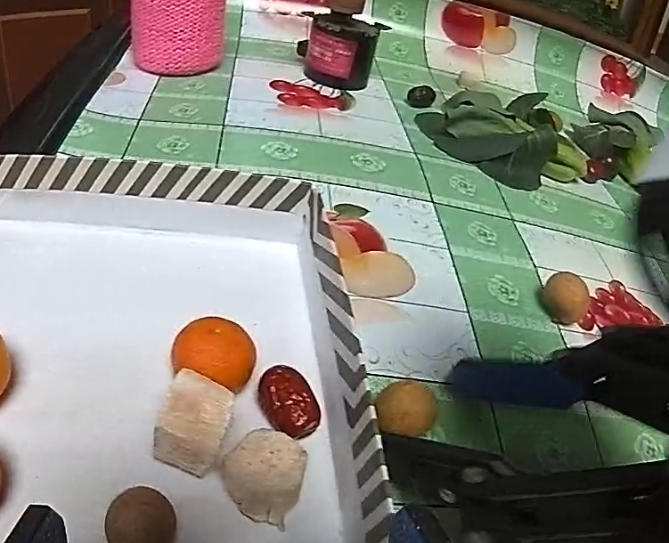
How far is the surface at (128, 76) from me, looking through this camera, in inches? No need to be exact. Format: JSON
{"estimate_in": 16}
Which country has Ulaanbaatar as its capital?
Ulaanbaatar is the capital of Mongolia.
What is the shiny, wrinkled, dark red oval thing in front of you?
It looks like a dried red date.
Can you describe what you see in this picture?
A white tray with a striped rim holds fruit and pale pieces on a green and white fruit-print tablecloth, with round brown fruits, leafy greens, a dark jar and a pink knitted-looking container around it.
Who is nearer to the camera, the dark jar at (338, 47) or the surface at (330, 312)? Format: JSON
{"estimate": "surface at (330, 312)"}
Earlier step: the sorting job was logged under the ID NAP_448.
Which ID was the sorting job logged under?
NAP_448
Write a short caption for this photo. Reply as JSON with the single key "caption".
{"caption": "Fruit and pale food pieces in a white tray on a patterned tablecloth"}
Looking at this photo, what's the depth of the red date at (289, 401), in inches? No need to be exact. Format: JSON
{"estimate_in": 8}
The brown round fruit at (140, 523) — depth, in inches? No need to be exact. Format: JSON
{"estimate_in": 5}
